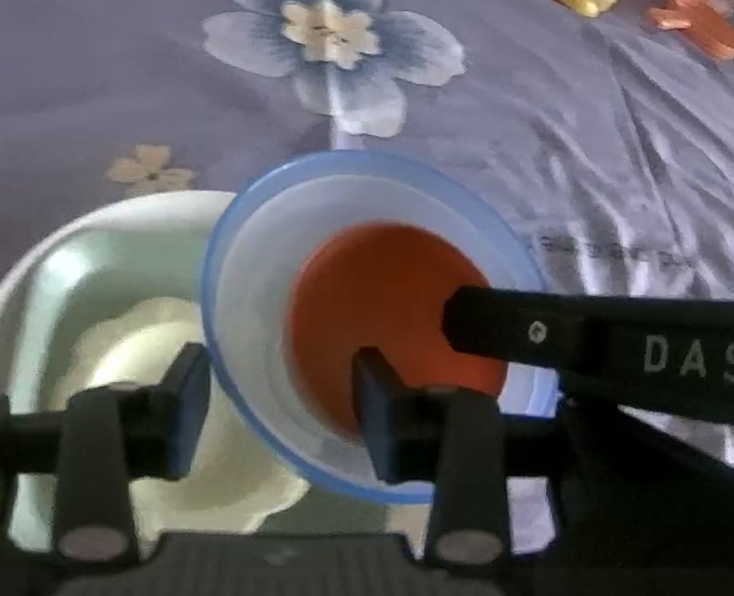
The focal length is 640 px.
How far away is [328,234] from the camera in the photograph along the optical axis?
0.164 metres

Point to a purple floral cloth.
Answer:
(575, 136)

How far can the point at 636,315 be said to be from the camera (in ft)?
0.305

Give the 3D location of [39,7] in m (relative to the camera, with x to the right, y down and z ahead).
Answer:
(-0.193, -0.170, 0.314)

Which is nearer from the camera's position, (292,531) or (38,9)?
(292,531)

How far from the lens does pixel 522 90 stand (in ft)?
1.328

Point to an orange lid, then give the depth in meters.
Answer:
(704, 24), 0.561 meters

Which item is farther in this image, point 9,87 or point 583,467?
point 9,87

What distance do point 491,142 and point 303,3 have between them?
15.3 centimetres

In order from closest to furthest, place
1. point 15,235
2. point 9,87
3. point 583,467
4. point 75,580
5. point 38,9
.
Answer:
1. point 75,580
2. point 583,467
3. point 15,235
4. point 9,87
5. point 38,9

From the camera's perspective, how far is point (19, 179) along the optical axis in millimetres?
263

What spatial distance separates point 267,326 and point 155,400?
52mm

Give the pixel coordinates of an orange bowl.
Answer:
(386,290)

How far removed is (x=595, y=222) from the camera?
1.196 feet

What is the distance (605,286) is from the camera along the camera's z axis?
0.341 meters

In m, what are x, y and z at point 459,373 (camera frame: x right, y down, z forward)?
(0.023, 0.019, 0.156)

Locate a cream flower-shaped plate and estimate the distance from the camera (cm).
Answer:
[137,350], 23.4 cm

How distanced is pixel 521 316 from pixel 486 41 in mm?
357

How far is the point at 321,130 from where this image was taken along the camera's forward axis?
0.328m

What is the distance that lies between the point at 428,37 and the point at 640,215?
7.27 inches

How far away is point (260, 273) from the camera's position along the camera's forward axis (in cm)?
15.5
